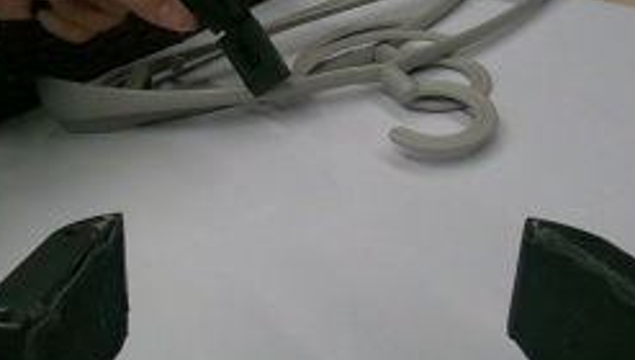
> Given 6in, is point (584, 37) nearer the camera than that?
nope
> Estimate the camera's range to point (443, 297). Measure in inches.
Estimated at 9.2in.
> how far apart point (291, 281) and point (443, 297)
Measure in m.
About 0.065m, straight-line.
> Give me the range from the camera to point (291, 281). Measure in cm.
That's 24.9cm.
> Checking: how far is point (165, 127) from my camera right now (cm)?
Depth: 36.2cm.
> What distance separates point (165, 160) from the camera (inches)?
13.1in from the camera.
